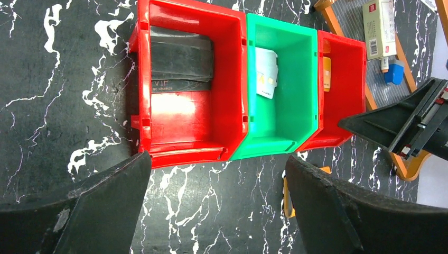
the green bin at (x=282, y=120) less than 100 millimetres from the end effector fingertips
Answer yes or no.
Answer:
no
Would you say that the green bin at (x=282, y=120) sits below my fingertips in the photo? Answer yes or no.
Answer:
no
